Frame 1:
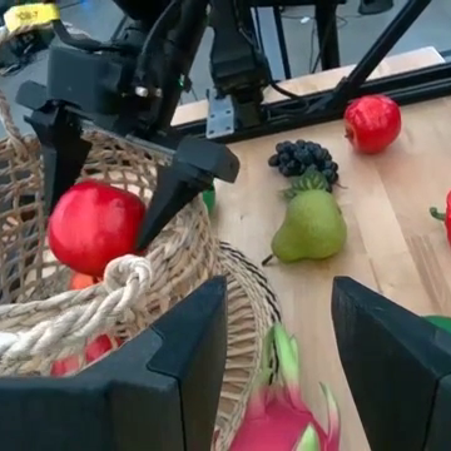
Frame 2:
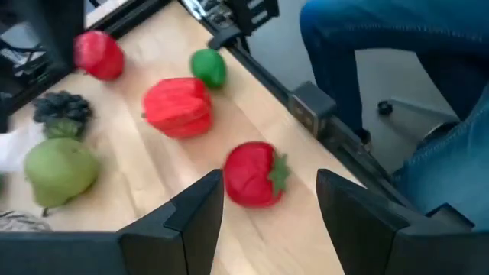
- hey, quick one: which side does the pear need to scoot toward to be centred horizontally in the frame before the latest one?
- Left.
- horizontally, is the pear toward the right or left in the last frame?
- Left.
